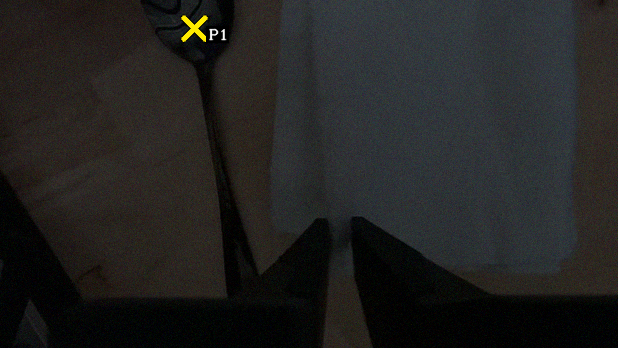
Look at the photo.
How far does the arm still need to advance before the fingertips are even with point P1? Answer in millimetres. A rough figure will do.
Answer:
51 mm
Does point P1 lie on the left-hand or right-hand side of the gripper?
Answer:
left
